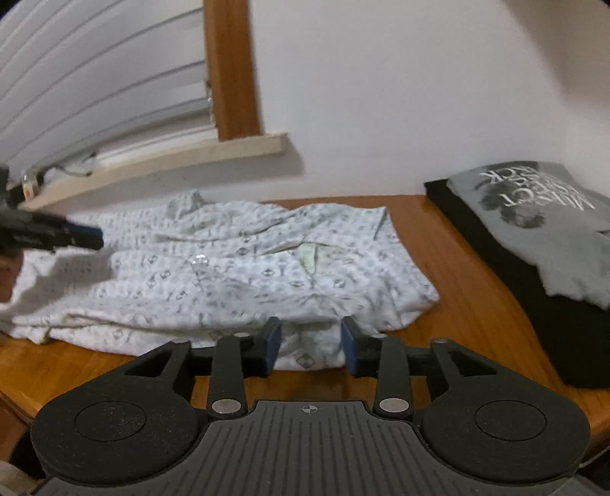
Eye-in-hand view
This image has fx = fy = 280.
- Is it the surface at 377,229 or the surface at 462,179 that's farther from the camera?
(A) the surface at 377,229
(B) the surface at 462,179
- (B)
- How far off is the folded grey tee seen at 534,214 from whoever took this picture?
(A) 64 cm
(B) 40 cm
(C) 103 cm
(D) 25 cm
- (D)
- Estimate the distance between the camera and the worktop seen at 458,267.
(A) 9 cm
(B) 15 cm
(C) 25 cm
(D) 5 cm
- (C)
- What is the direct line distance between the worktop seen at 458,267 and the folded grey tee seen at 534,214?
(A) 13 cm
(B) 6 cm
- (A)
